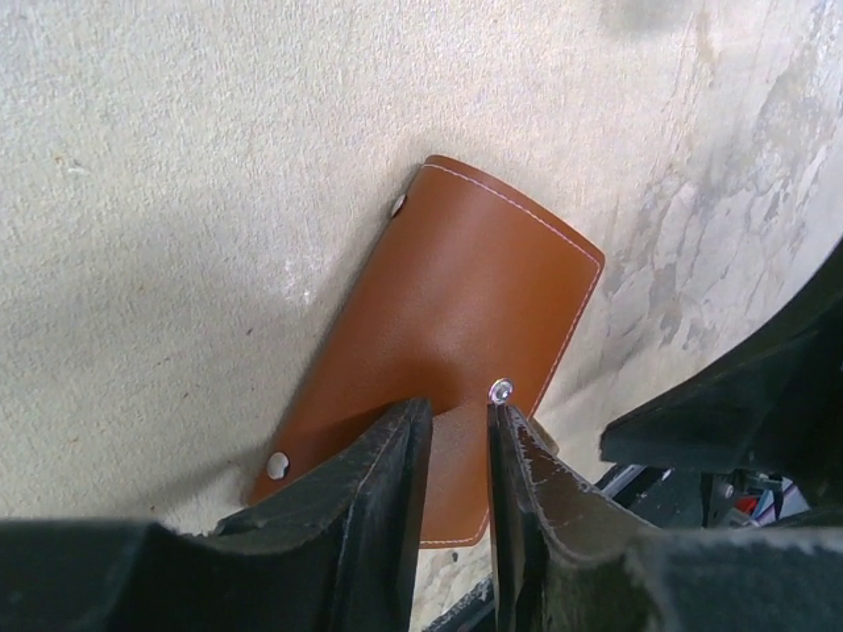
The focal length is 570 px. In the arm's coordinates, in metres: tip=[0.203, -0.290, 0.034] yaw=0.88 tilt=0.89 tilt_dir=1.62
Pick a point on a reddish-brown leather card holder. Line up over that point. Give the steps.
Reddish-brown leather card holder: pixel (474, 286)
Spot straight below the gripper: (437, 404)
Offset right in the image ~ 0.012 m
Offset up in the image ~ 0.032 m
Image right, in the arm's axes = (cos(yaw), sin(yaw)) = (cos(0.88), sin(0.88)) = (0.637, 0.771)
Image up, in the arm's axes = (-sin(yaw), cos(yaw)) = (-0.771, 0.637)
Move = offset right * image right + offset up * image up = 0.012 * (0.637, 0.771) + 0.032 * (-0.771, 0.637) = (-0.017, 0.030) m
Target = tip + move = (0.203, -0.290) + (-0.017, 0.030) = (0.186, -0.260) m
Length of the move = sqrt((-0.017)**2 + 0.030**2) = 0.034 m
Lined up to begin with (within 0.02 m)? 0.034 >= 0.02, so no
